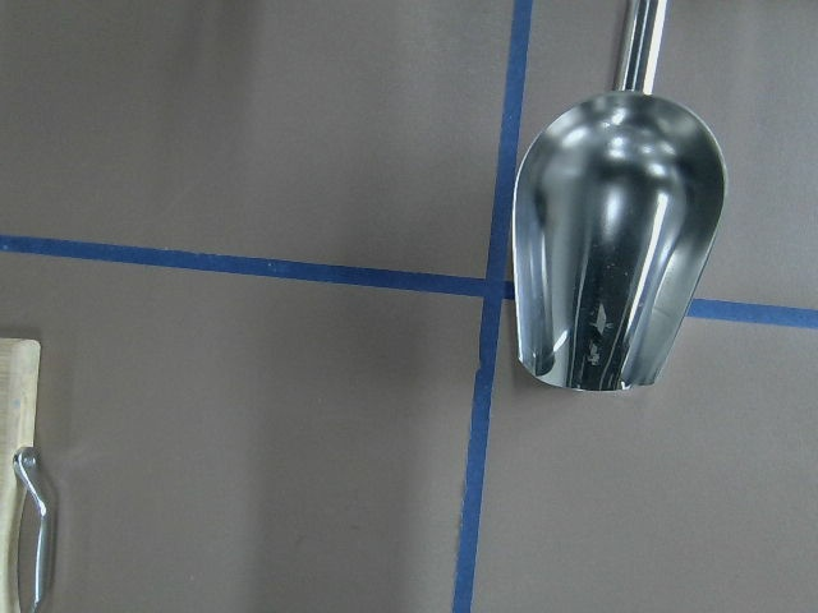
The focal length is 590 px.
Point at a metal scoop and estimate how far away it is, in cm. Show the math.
Location: (614, 244)
Endpoints: (514, 195), (724, 195)
Size in the image = 724 - 514 = 210 px
True size ≈ 9.7 cm
Distance = focal length · true size / size in the image = 590 · 9.7 / 210 = 27.3 cm
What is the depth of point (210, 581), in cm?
33.5
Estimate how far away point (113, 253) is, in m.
0.346
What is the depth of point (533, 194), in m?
0.292
